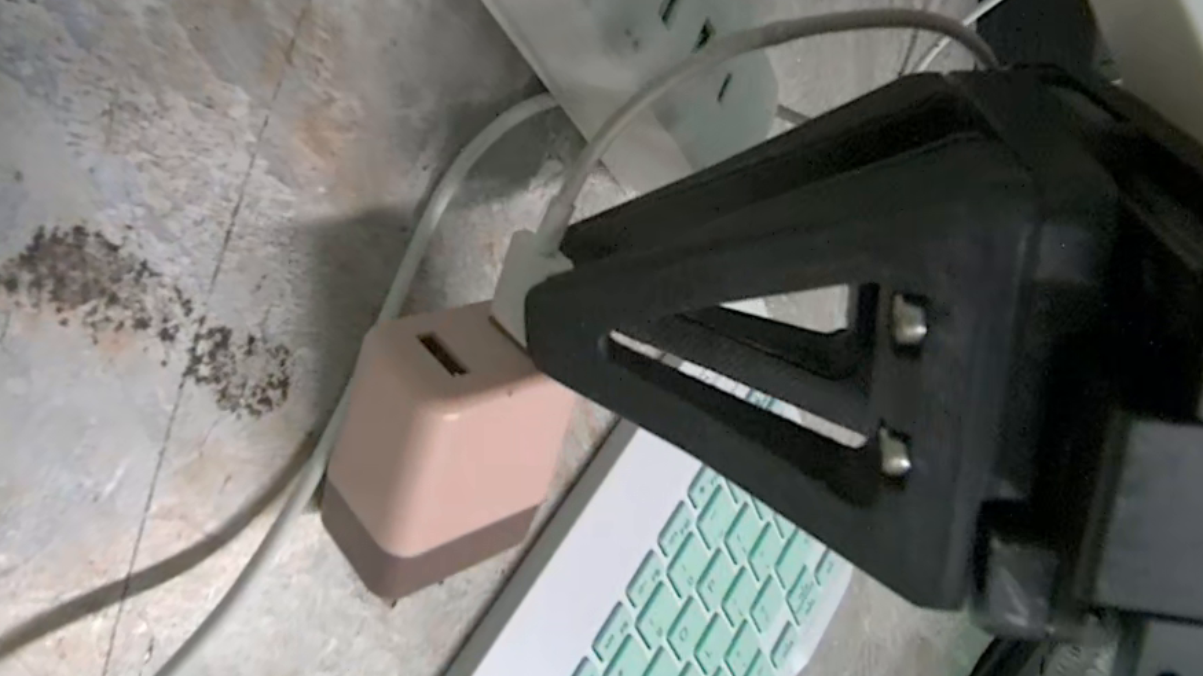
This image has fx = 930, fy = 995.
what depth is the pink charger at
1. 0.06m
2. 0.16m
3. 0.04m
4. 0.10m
2
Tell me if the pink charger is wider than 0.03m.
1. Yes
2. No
1
